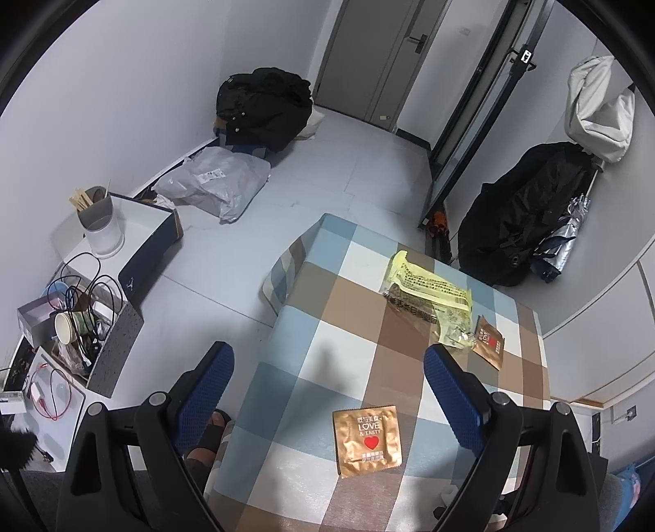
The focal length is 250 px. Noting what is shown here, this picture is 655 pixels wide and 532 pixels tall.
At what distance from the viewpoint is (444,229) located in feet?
3.510

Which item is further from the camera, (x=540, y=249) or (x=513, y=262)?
(x=513, y=262)

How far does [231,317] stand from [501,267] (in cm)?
70.0

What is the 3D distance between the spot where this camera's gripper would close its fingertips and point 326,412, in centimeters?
10.1

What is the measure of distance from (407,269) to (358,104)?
230.4cm

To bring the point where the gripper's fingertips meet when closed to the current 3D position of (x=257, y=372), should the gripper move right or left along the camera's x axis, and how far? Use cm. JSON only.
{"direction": "left", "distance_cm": 5.9}

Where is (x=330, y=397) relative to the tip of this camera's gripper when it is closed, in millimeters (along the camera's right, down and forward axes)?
(3, 69, 73)

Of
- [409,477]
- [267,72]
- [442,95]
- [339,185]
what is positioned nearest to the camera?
[409,477]

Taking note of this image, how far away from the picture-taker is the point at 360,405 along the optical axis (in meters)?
0.206

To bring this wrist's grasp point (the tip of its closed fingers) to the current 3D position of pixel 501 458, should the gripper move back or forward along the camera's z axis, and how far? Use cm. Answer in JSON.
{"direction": "back", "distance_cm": 9.1}

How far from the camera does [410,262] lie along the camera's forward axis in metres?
0.322

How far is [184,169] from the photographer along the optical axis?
0.746 m

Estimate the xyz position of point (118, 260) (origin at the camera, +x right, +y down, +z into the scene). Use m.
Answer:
(-0.560, -0.052, 0.509)

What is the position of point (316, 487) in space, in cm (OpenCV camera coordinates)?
(-0.8, 16.9, 15.3)

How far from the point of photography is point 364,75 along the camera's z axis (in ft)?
5.560

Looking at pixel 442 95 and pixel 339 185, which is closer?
pixel 339 185

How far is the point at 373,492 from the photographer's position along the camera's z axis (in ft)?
0.521

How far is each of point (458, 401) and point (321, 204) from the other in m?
1.049

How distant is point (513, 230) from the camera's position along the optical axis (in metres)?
0.444

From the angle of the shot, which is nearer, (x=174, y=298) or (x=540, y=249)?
(x=540, y=249)

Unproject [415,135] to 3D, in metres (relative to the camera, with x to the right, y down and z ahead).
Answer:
(0.848, -1.371, 2.013)

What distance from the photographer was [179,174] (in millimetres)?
730

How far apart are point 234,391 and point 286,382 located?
0.437 m

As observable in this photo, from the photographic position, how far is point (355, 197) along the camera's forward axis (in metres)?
1.157

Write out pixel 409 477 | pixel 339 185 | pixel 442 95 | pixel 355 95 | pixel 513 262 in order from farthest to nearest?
1. pixel 355 95
2. pixel 442 95
3. pixel 339 185
4. pixel 513 262
5. pixel 409 477

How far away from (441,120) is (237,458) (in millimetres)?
2559

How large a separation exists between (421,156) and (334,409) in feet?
7.115
